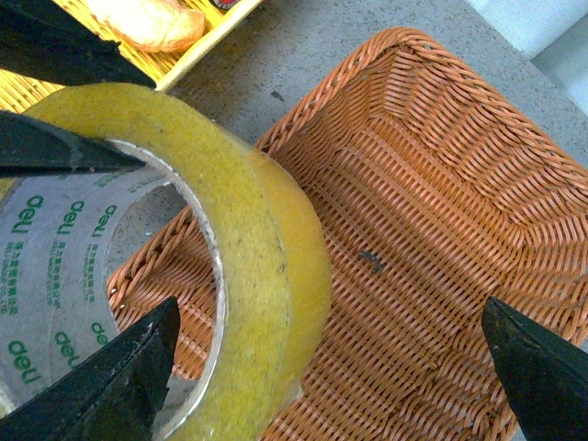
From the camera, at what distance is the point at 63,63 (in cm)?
9.6

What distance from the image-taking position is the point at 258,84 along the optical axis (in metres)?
0.319

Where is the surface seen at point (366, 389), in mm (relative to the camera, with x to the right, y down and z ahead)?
(53, 121, 268)

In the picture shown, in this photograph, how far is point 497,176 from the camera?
29.2cm

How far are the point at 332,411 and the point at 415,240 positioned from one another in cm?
14.4

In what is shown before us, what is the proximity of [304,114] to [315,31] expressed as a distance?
13.6 centimetres

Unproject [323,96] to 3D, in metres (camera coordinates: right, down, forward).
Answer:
(0.020, -0.089, 0.252)

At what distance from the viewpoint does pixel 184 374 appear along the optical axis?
0.838ft

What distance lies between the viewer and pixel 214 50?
32.1 cm

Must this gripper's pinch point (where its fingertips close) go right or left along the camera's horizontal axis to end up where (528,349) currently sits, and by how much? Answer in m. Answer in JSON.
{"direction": "right", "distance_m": 0.045}

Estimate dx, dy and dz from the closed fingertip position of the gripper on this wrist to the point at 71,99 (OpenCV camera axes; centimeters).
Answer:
(-7.1, -5.8, 0.2)

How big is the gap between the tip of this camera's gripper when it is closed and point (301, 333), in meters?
0.013

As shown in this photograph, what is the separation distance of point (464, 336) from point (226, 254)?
25.6 centimetres

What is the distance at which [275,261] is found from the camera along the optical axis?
8.2 cm

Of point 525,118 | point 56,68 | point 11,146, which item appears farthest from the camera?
point 525,118

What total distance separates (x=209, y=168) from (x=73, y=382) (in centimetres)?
5.2

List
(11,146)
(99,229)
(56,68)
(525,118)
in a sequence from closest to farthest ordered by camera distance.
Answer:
(11,146) → (56,68) → (99,229) → (525,118)

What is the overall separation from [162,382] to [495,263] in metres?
0.286

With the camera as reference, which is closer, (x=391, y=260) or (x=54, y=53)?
(x=54, y=53)

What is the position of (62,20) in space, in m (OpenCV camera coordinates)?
(-0.057, -0.050, 0.089)

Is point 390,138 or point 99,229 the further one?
point 390,138

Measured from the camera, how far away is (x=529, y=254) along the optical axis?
29.6 centimetres

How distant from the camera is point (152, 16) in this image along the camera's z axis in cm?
26.9

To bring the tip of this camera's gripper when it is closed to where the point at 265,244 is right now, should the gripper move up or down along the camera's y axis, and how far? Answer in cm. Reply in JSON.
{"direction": "up", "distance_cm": 1.8}

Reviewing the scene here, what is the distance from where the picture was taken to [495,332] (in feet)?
0.310

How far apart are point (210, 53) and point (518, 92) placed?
288 millimetres
